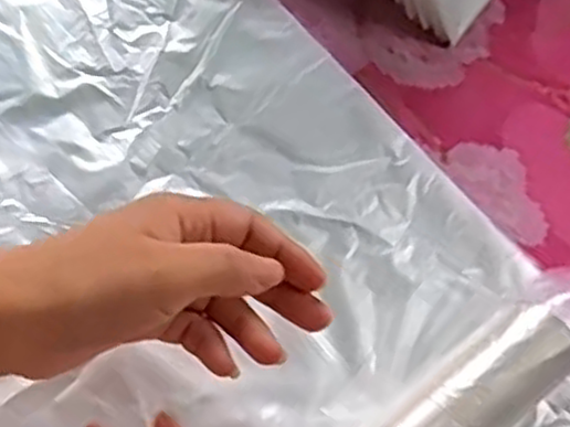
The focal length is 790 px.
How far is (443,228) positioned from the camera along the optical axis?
0.42m

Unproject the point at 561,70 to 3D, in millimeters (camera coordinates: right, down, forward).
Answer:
(139, -75, 479)

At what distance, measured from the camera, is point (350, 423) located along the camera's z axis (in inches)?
14.63

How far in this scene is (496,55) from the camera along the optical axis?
0.47 metres

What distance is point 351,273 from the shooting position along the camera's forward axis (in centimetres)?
40.4

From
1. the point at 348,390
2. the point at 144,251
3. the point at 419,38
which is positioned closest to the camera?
the point at 144,251

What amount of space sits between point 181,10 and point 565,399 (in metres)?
0.27

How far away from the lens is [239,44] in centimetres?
43.1

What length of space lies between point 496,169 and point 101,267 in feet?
0.83

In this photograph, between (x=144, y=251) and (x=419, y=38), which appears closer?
(x=144, y=251)

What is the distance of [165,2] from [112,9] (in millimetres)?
29

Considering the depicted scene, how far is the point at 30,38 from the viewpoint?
0.40m

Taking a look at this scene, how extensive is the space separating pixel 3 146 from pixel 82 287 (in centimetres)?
15.8

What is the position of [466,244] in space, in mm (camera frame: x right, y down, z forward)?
(83, 16, 424)

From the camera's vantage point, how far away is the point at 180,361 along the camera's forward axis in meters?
0.37

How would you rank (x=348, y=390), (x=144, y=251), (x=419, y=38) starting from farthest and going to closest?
(x=419, y=38) → (x=348, y=390) → (x=144, y=251)

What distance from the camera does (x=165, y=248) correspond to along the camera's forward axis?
26.6 cm

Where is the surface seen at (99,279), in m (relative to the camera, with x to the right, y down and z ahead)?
(-0.062, 0.022, 0.257)

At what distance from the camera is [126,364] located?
0.36 m

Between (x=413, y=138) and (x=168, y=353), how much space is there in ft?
0.57

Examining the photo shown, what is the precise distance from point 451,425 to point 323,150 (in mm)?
147
